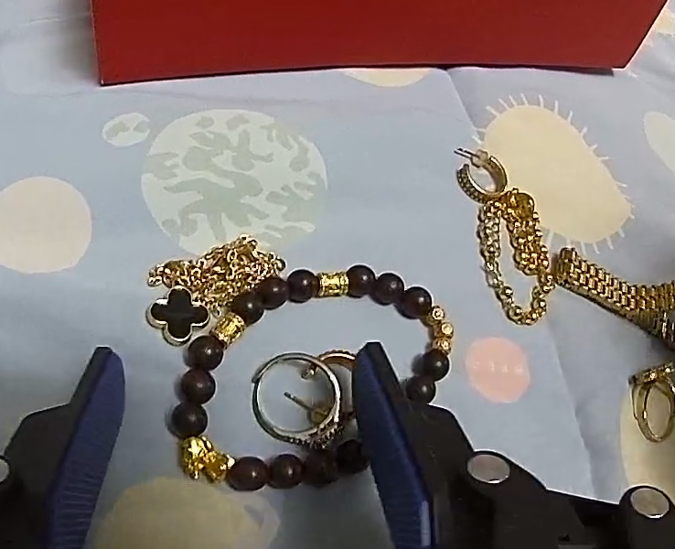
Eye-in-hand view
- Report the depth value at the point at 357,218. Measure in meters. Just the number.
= 0.160
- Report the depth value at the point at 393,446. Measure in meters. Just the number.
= 0.093
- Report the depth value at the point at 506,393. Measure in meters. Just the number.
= 0.146
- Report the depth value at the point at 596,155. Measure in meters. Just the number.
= 0.209
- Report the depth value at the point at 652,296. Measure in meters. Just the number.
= 0.169
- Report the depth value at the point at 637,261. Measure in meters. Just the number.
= 0.186
